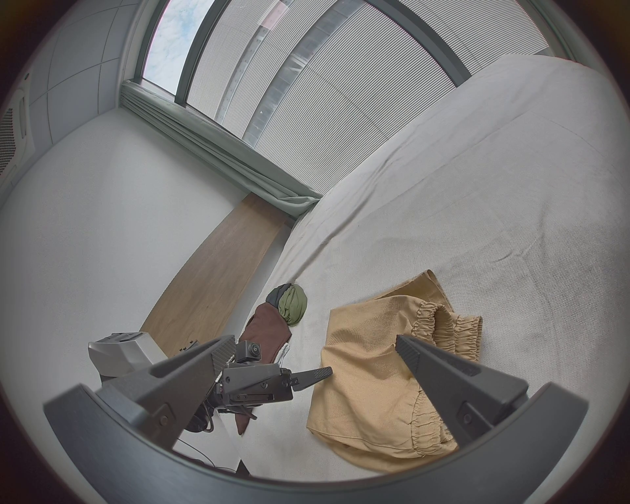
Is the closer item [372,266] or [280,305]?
[372,266]

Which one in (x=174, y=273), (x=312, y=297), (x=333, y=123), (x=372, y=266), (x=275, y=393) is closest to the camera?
(x=275, y=393)

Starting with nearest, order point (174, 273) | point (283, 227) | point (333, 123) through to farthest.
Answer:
point (174, 273), point (333, 123), point (283, 227)

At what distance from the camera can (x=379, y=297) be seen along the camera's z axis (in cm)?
27.6

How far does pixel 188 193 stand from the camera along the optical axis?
41.40 inches

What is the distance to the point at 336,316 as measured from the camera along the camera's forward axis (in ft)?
1.019

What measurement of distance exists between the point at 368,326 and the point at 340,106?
1202 mm

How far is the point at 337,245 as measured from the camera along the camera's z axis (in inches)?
22.12

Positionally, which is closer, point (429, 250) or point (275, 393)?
point (275, 393)

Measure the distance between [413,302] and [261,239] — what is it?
46.20 inches

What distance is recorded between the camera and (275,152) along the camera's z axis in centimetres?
115.8

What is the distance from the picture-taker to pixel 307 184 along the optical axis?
1.281 meters

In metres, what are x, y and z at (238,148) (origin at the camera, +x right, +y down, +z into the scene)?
(-0.560, -0.775, 1.075)

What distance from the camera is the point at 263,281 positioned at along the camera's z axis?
1113 mm

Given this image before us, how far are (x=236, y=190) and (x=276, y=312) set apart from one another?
1.174m

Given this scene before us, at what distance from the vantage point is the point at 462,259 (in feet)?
0.645

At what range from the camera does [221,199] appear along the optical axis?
47.13 inches

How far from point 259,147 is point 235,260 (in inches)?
34.66

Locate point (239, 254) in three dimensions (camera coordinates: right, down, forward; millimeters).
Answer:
(-498, 13, 1079)

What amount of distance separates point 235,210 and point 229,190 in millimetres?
233

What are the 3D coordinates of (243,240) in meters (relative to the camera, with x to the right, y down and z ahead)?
(-0.499, -0.090, 1.141)

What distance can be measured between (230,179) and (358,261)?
1.356 m

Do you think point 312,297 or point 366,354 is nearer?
point 366,354
